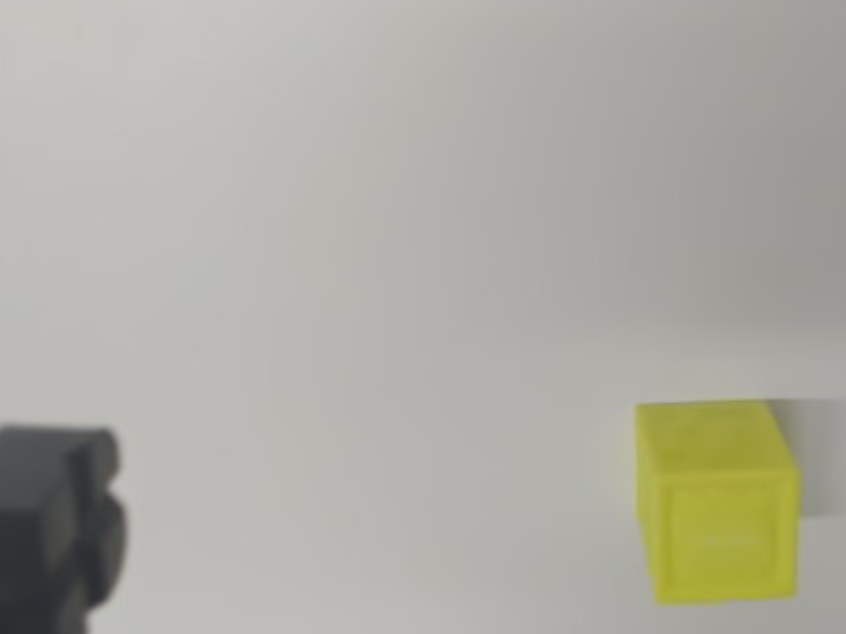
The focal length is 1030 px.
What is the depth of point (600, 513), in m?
0.443
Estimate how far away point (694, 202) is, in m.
0.405
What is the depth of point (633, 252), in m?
0.410
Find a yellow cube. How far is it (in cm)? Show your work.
Position in the image: (718, 498)
Opposite edges: (711, 400), (724, 601)
Size in pixels = √((724 − 711)² + (601 − 400)²) = 201 px
True size ≈ 7.6 cm
Distance from the camera = focal length × true size ÷ size in pixels = 1030 × 7.6 ÷ 201 = 38.9 cm
